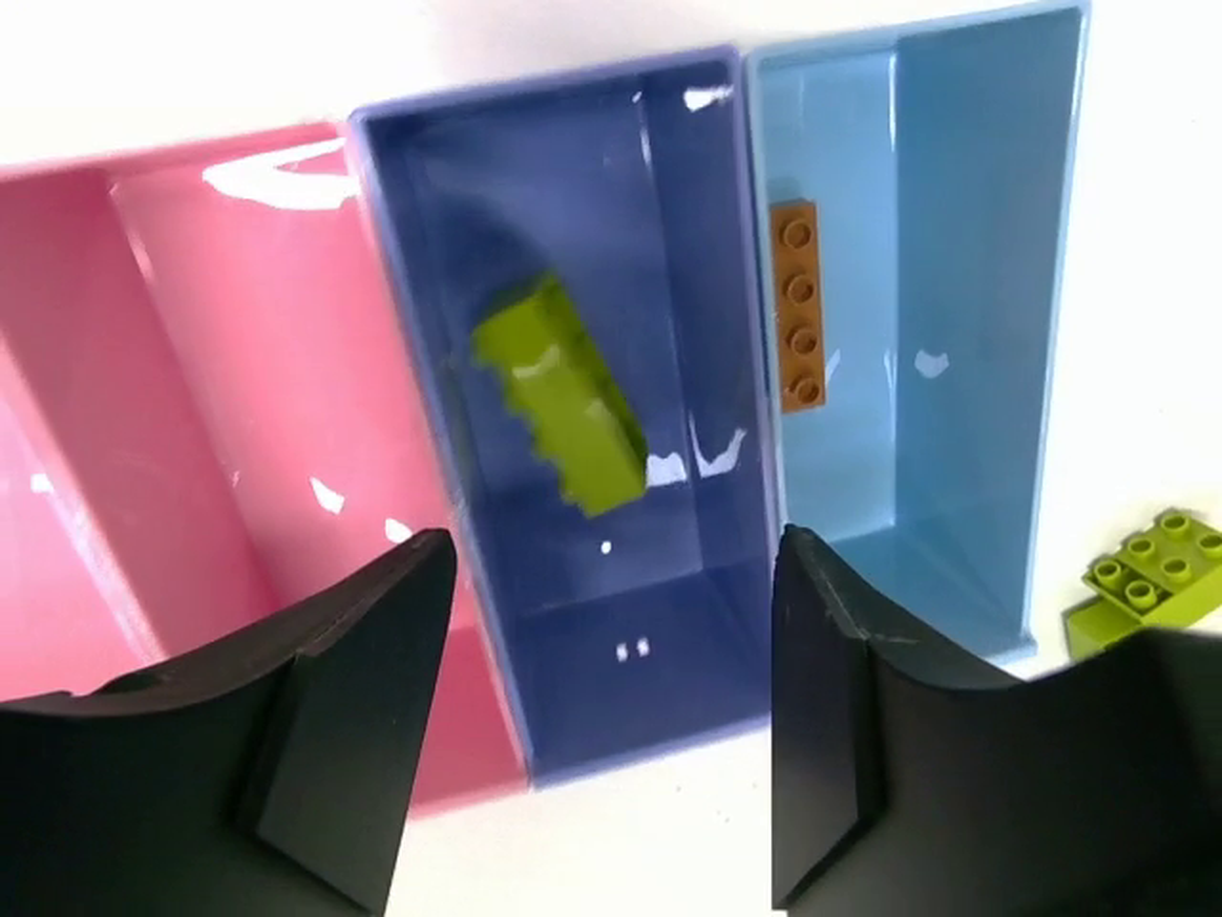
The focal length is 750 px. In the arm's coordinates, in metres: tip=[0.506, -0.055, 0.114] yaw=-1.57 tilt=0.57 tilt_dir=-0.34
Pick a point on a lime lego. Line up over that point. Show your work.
Lime lego: pixel (560, 398)
Where the gripper would land: (545, 457)
Error right in the picture ≈ 0.004 m
Error up in the picture ≈ 0.016 m
Picture right, in the arm's axes = (cos(yaw), sin(yaw)) = (cos(-1.57), sin(-1.57)) = (0.001, -1.000)
Picture up, in the arm's axes = (-sin(yaw), cos(yaw)) = (1.000, 0.001)
Move = error right * picture right + error up * picture up = 0.004 * (0.001, -1.000) + 0.016 * (1.000, 0.001) = (0.016, -0.004) m
Target = tip + move = (0.506, -0.055) + (0.016, -0.004) = (0.522, -0.059) m
Length of the move = sqrt(0.016^2 + (-0.004)^2) = 0.016 m
Already lined up (within 0.02 m)? 0.016 < 0.02, so yes
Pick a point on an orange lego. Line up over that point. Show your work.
Orange lego: pixel (799, 306)
Where the gripper would land: (545, 457)
Error right in the picture ≈ 0.078 m
Error up in the picture ≈ 0.035 m
Picture right, in the arm's axes = (cos(yaw), sin(yaw)) = (cos(-1.57), sin(-1.57)) = (0.001, -1.000)
Picture up, in the arm's axes = (-sin(yaw), cos(yaw)) = (1.000, 0.001)
Move = error right * picture right + error up * picture up = 0.078 * (0.001, -1.000) + 0.035 * (1.000, 0.001) = (0.035, -0.078) m
Target = tip + move = (0.506, -0.055) + (0.035, -0.078) = (0.541, -0.133) m
Length of the move = sqrt(0.035^2 + (-0.078)^2) = 0.085 m
Already lined up (within 0.02 m)? 0.085 >= 0.02, so no
